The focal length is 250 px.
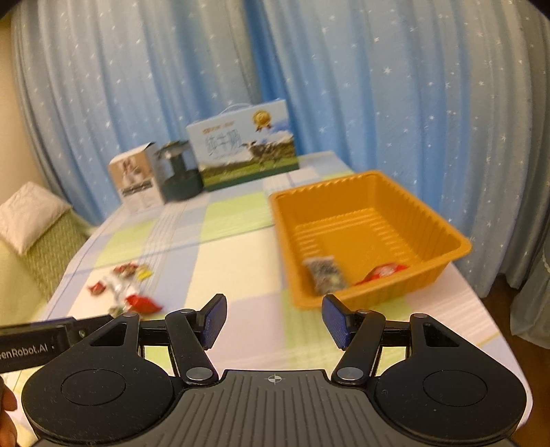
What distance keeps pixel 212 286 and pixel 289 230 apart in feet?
0.50

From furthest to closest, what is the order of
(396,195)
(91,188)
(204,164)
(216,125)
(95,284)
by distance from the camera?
(91,188) > (204,164) > (216,125) > (95,284) > (396,195)

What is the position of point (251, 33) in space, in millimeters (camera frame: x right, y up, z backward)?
(-73, 653, -629)

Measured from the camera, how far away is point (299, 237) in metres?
0.43

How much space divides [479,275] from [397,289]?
106.9 cm

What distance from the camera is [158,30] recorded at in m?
0.66

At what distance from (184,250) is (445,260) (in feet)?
1.43

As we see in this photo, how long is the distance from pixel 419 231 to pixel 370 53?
65.2 centimetres

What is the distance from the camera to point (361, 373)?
5.7 cm

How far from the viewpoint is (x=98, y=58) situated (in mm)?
732

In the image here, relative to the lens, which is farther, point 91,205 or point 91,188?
point 91,205

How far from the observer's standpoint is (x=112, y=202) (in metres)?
1.23

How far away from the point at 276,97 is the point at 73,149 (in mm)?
1122

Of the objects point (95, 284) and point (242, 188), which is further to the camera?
point (242, 188)

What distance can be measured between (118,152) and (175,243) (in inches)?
32.61

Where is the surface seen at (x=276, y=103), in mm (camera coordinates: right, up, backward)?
(6, 349, -604)

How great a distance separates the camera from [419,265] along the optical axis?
234mm

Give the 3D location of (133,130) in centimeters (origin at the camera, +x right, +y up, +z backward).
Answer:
(-61.7, 47.2, -94.3)

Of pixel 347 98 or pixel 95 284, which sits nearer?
pixel 95 284

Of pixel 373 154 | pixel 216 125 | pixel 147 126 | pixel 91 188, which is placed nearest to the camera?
pixel 216 125

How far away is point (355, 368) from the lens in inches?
2.32

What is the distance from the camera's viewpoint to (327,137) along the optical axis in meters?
0.83

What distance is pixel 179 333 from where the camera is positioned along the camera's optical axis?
0.254 ft
